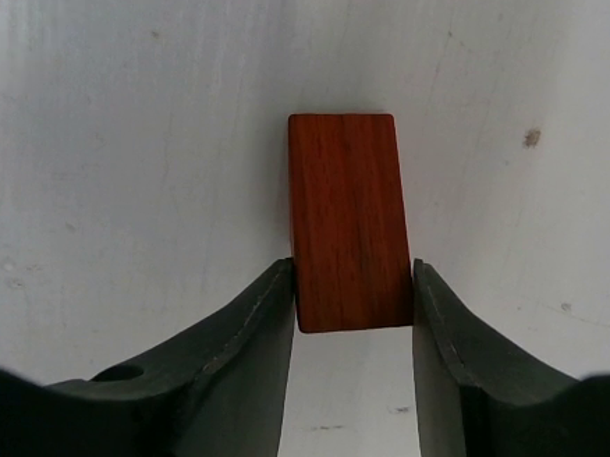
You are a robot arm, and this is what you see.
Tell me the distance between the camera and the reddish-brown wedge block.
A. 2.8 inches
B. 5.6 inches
B.
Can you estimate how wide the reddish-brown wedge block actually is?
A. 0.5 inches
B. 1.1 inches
B.
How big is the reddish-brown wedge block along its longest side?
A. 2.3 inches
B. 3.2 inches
A.
